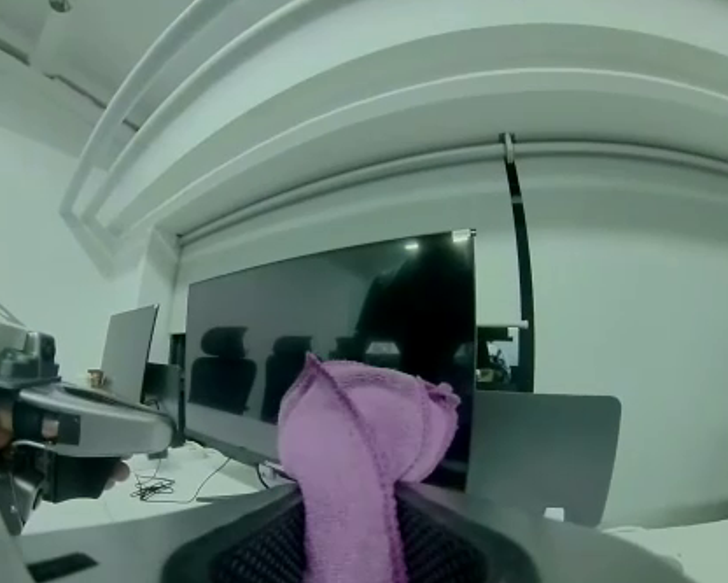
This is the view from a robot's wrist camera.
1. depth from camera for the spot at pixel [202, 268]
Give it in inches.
Around 49.3 inches.
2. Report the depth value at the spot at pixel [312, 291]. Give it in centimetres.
Roughly 40.2 centimetres from the viewpoint.
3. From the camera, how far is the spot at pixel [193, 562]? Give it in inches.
Depth: 1.2 inches.
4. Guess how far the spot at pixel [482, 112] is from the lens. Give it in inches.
Roughly 27.8 inches from the viewpoint.
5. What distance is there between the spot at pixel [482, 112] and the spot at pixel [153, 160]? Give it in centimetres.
~147.6 centimetres
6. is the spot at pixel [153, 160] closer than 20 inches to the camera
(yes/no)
No.
